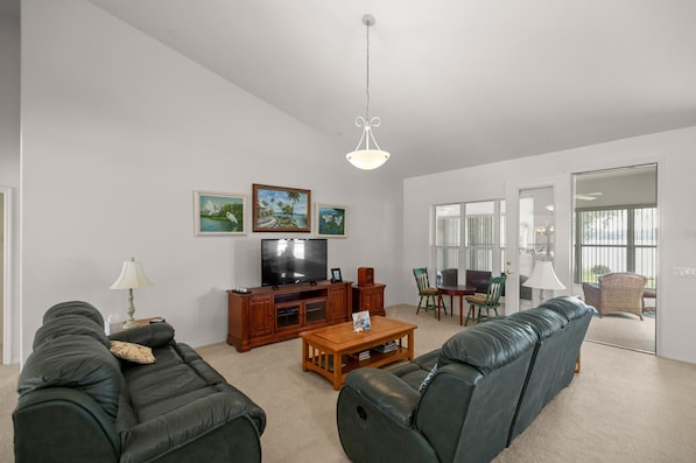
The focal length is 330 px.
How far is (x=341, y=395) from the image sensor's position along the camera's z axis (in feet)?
6.88

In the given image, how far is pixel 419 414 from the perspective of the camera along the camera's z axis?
1643 millimetres

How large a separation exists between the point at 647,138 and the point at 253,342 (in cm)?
556

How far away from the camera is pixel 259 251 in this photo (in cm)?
486

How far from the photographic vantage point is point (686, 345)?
12.2ft

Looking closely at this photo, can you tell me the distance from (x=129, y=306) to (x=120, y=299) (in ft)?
1.60

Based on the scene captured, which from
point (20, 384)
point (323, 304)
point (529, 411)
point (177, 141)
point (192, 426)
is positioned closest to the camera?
point (20, 384)

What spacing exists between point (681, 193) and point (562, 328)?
9.99 ft

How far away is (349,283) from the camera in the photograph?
5.36 metres

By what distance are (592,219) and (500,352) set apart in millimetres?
5454

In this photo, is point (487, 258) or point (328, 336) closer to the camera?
point (328, 336)

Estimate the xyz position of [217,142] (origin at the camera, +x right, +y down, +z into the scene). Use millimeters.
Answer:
(-1794, -1215, 4519)

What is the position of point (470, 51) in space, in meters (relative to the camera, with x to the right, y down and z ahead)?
(1.21, -1.77, 3.22)

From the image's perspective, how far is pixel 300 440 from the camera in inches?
93.3

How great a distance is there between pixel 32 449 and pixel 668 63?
4969 millimetres

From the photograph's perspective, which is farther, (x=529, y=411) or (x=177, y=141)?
(x=177, y=141)

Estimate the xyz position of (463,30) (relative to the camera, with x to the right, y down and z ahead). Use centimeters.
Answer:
(106, -184, 300)

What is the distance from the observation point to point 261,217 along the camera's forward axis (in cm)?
488

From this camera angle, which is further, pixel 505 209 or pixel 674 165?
pixel 505 209

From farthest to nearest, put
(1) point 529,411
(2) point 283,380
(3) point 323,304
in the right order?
(3) point 323,304, (2) point 283,380, (1) point 529,411

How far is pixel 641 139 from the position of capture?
4011 mm

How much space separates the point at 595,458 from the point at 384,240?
15.6 ft

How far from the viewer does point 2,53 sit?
3811 mm
